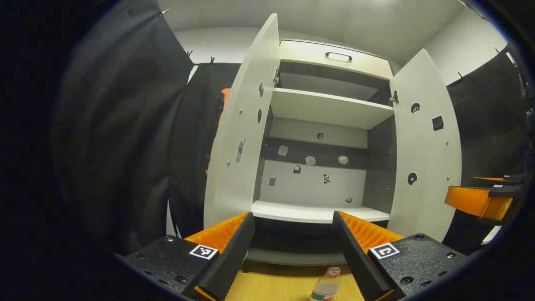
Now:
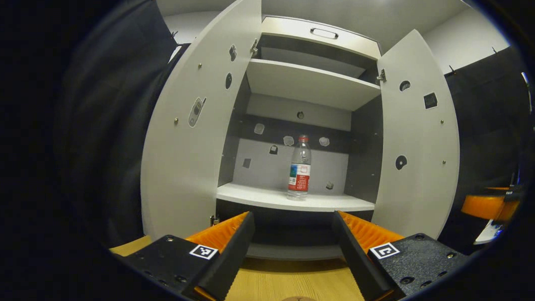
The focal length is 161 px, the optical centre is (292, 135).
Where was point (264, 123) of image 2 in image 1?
[287, 145]
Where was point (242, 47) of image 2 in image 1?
[267, 79]
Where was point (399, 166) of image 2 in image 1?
[410, 182]
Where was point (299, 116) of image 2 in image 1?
[319, 137]
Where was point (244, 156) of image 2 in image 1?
[270, 175]
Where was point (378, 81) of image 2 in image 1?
[391, 102]
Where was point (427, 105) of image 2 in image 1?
[435, 128]
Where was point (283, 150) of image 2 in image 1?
[306, 169]
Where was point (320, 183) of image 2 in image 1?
[340, 198]
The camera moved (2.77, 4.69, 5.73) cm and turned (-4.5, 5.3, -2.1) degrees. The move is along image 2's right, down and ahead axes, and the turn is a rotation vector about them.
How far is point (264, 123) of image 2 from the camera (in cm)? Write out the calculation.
Same point in image 1: (287, 145)
Lens distortion: small
Corrected for the turn = (287, 145) rotated by (4.5, -5.3, 2.1) degrees = (272, 132)
Disparity in y = 132 - 123 = 9 px, too small to triangulate
Estimated depth: about 66.7 cm
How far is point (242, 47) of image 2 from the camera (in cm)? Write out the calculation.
Same point in image 1: (267, 79)
Lens distortion: too large to triangulate
Estimated depth: about 34.8 cm
